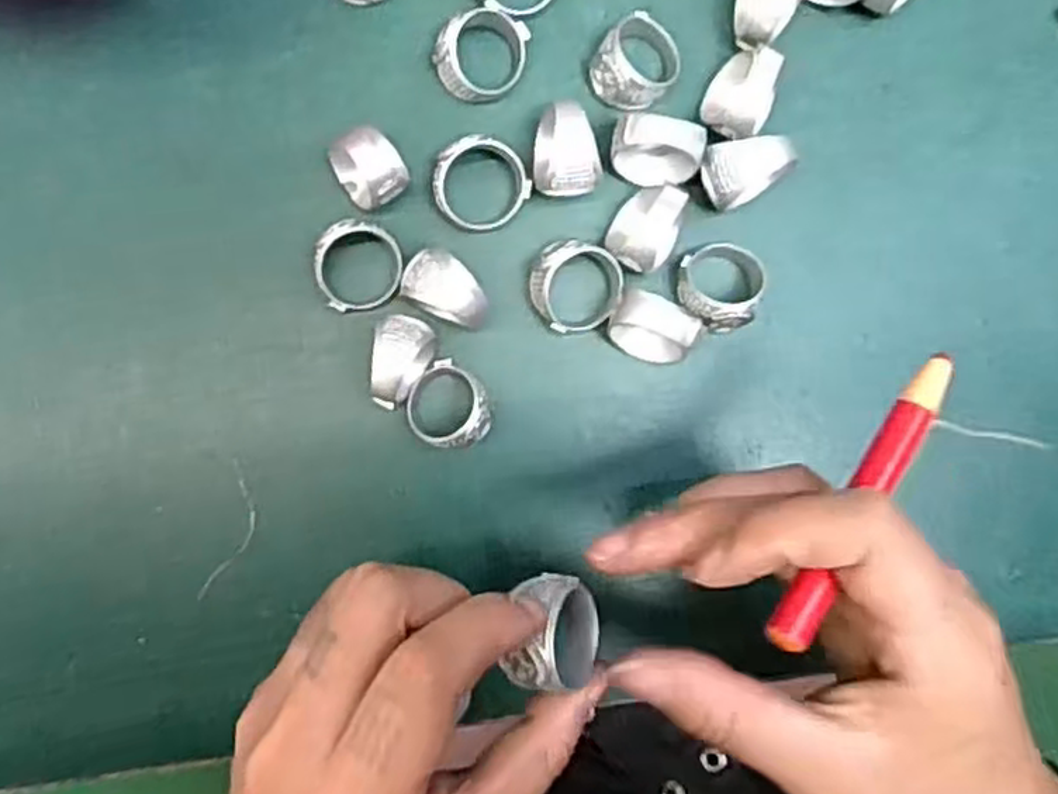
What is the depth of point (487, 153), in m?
0.27
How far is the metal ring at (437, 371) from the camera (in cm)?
27.3
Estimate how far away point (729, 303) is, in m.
0.27
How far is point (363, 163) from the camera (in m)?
0.26
